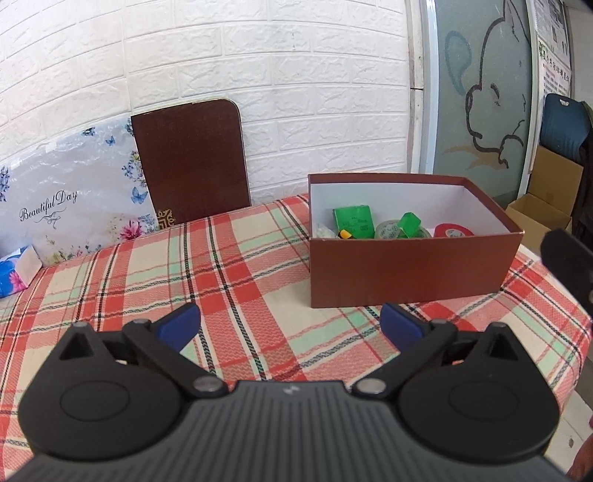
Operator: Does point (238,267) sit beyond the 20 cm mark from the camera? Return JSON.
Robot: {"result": true}
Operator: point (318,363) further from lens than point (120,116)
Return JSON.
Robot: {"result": false}
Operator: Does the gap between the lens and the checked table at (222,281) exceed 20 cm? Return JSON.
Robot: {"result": true}
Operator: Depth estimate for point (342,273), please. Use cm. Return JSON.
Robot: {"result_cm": 30.2}
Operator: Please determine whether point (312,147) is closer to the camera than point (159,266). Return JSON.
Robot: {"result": false}
